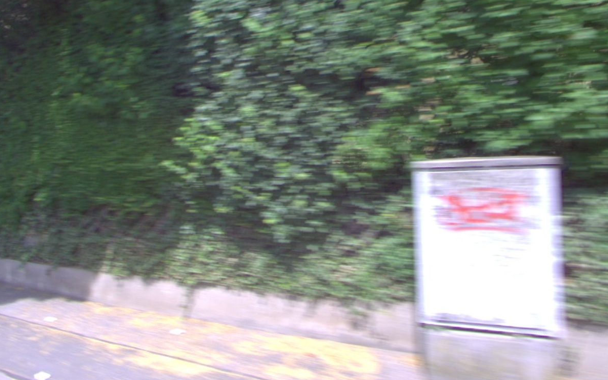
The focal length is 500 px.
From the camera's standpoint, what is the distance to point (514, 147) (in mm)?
3141

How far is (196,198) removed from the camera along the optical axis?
4257 mm

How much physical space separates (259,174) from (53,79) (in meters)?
2.61

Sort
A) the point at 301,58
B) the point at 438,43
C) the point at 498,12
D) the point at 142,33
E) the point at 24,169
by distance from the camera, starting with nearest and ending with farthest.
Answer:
1. the point at 498,12
2. the point at 438,43
3. the point at 301,58
4. the point at 142,33
5. the point at 24,169

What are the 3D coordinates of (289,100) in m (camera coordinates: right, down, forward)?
(-0.11, -0.64, 3.68)

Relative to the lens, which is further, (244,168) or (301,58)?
(244,168)

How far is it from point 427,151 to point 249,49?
1491 millimetres

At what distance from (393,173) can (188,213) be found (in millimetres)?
1839

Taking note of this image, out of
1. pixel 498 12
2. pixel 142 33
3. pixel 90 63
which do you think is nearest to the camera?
pixel 498 12

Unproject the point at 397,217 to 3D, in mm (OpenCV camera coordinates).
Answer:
(663, 187, 3625)

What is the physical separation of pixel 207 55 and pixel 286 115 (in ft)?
2.74

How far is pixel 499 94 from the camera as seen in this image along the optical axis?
10.4 ft

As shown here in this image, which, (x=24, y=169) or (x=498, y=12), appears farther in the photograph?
(x=24, y=169)

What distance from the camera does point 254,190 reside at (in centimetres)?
391

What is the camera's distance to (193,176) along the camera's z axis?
4119 mm

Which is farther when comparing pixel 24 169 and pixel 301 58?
pixel 24 169

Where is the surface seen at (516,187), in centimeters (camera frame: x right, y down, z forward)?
(122, -1, 295)

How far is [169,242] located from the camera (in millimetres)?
4453

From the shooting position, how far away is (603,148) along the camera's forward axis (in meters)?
3.07

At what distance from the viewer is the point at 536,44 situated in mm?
3000

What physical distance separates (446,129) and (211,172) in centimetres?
187

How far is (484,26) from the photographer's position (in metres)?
3.11

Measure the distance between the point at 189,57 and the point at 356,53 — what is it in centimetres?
141
